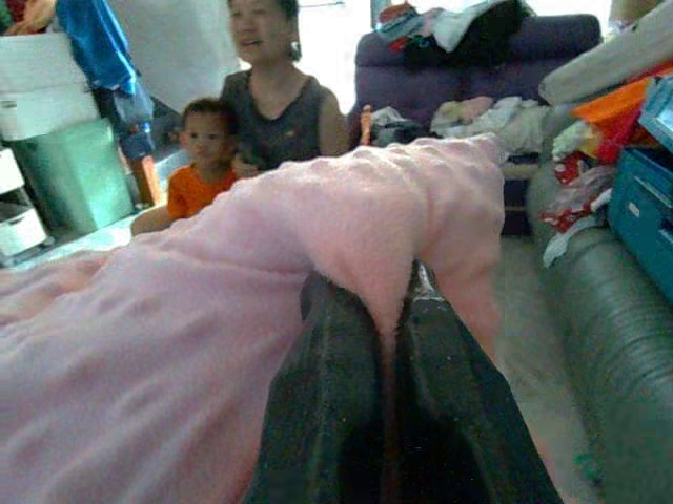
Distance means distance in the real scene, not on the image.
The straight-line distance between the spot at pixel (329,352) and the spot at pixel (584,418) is 104.9 centimetres.
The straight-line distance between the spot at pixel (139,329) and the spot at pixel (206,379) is 2.4 centimetres.
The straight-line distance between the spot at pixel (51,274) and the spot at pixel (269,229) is 10.7 centimetres.
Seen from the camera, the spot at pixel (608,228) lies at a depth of 96.7 centimetres.
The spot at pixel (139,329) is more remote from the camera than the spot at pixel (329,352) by 3.8 centimetres.
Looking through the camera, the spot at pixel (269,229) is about 10.6 centimetres away.
